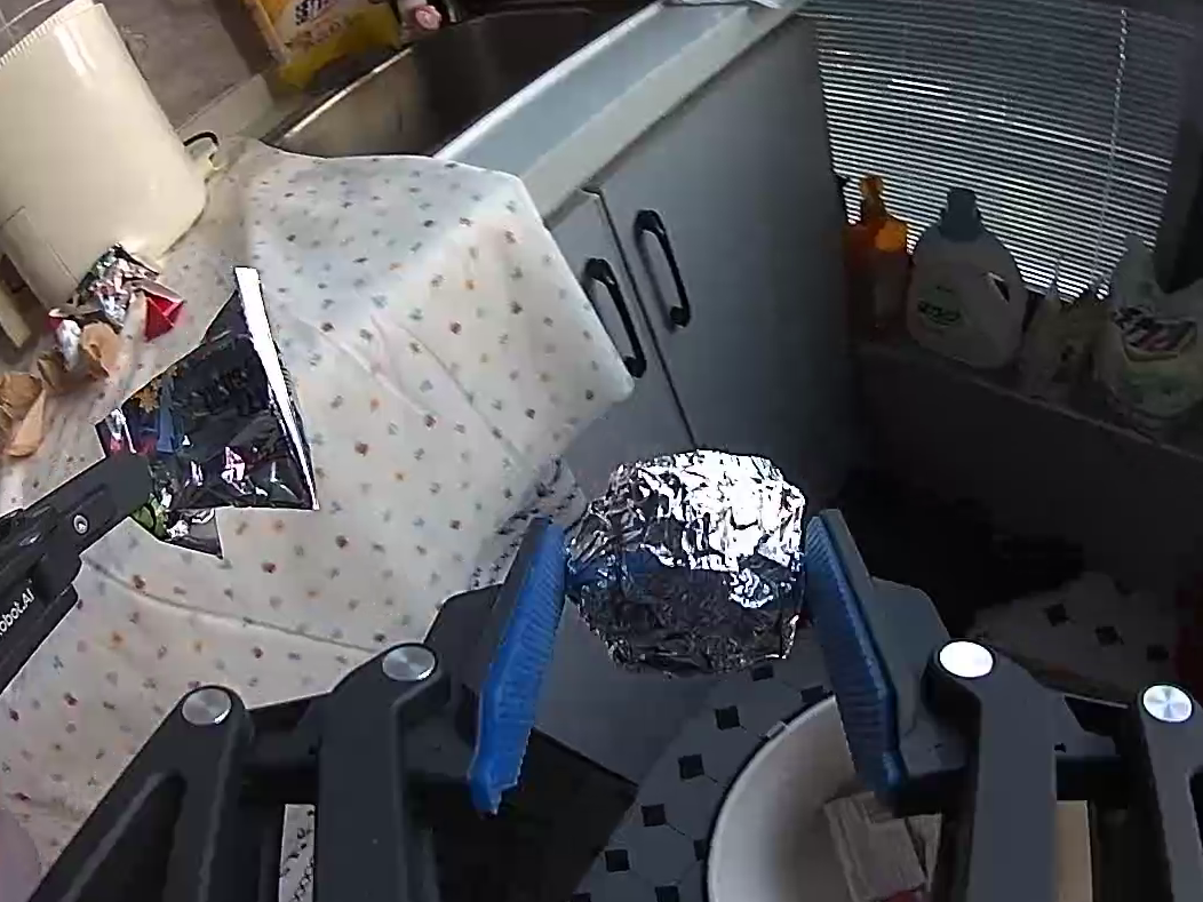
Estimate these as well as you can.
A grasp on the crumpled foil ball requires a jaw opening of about 1.5 inches.
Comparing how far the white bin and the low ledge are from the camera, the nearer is the white bin.
